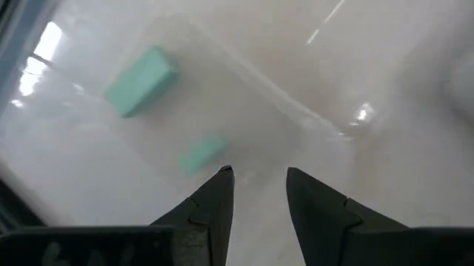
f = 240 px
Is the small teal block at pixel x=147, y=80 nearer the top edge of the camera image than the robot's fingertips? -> Yes.
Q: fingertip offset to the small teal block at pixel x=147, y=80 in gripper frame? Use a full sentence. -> Along the gripper's own axes, the small teal block at pixel x=147, y=80 is offset from the fingertips by 8.8 cm left, 3.0 cm up and 10.7 cm forward.
